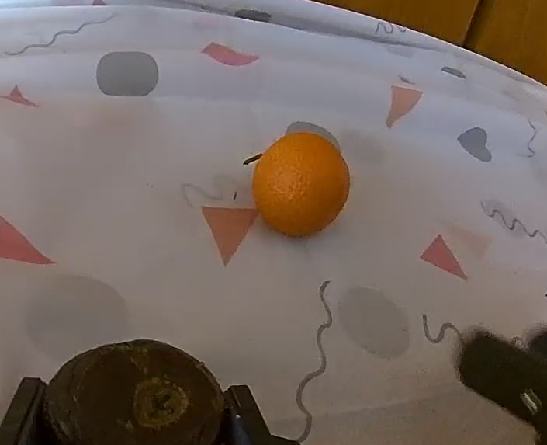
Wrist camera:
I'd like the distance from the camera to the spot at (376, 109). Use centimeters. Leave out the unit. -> 27.3
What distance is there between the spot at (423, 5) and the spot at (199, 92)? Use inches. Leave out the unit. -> 11.8
